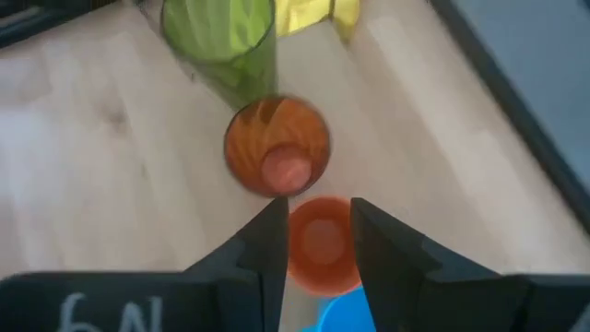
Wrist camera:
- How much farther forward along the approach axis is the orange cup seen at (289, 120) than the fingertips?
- About 0.202 metres
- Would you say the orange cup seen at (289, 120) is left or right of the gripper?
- Left
